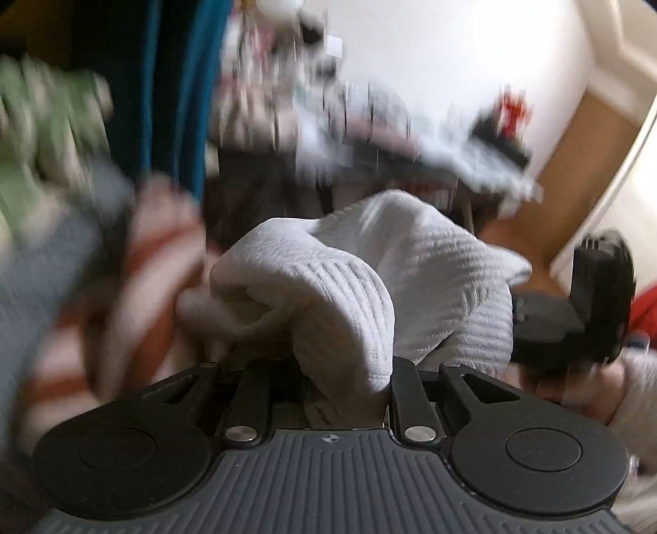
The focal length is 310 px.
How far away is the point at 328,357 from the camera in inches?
3.56

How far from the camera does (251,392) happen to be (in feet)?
0.247

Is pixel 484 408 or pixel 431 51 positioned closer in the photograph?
pixel 484 408

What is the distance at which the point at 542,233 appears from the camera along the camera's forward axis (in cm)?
254.6

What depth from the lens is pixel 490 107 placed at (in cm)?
150.6

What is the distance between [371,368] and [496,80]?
1956 millimetres

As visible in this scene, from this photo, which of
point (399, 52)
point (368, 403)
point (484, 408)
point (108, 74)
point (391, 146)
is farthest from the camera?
point (399, 52)

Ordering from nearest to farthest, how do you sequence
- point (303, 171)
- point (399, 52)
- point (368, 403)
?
point (368, 403), point (303, 171), point (399, 52)

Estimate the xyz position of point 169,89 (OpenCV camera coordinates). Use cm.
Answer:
(-16.9, -18.9, 24.5)

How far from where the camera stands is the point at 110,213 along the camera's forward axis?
0.215 metres

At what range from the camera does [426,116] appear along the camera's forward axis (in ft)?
4.448

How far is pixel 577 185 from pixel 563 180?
162 millimetres

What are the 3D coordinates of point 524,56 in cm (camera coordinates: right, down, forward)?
(119.9, -132.3, 124.2)

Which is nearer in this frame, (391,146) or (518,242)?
(391,146)

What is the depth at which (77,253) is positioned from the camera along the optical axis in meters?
0.162

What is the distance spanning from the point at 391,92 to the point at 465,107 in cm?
58.9

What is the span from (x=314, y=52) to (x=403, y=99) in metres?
0.614

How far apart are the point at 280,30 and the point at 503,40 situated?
130.8cm

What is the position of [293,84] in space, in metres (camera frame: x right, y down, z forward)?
(-0.099, -0.501, 0.707)

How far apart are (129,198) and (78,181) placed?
0.213 feet

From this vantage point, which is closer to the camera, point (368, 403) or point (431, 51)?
point (368, 403)

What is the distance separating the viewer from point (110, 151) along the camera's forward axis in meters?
0.257

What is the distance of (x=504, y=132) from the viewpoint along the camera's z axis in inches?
62.63
